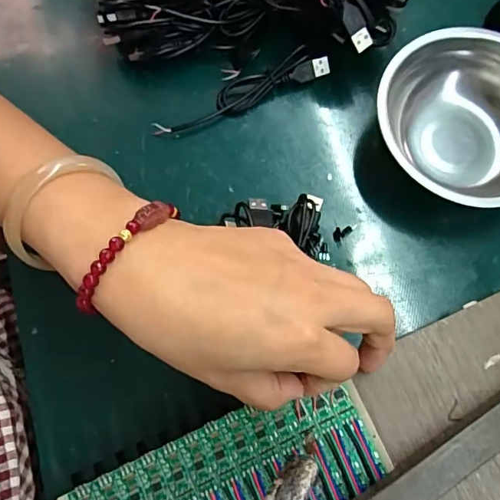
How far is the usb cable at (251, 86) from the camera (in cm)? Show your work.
Edges: (155, 135), (326, 55)
True size ≈ 13.6 cm
Size in pixels = √((326 − 155)² + (135 − 55)²) = 189 px
Focal length ≈ 460 px
Distance from the camera = focal length × true size / size in pixels = 460 × 13.6 / 189 = 33.1 cm
